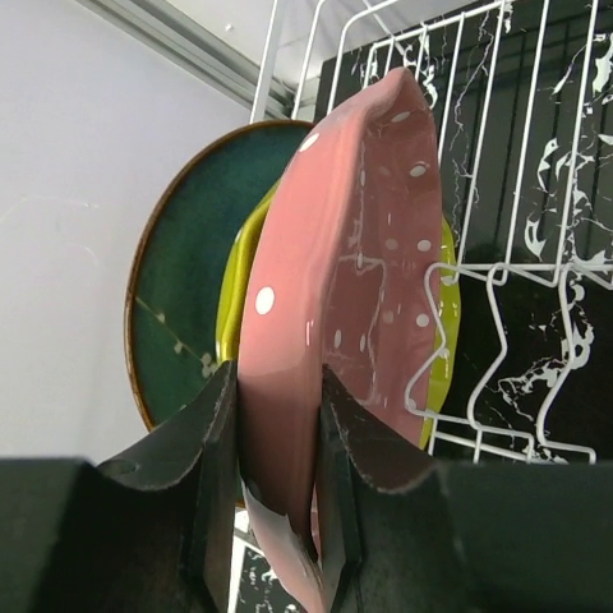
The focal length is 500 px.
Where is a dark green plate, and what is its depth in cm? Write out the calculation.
Pixel: (199, 216)
Opposite edges: (138, 405), (248, 125)
Apparent size = √((248 − 138)² + (405 − 125)²) = 301 px
Real size ≈ 14.2 cm
Depth = focal length × real size ÷ apparent size = 500 × 14.2 ÷ 301 = 23.6 cm
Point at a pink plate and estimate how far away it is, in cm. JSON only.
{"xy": [332, 236], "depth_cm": 12.3}
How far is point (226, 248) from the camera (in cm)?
24.6
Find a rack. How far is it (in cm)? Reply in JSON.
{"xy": [605, 86], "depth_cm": 30.3}
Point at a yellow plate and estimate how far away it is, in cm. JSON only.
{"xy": [242, 254], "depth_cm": 20.5}
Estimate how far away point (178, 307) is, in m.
0.237
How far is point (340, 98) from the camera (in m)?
0.457
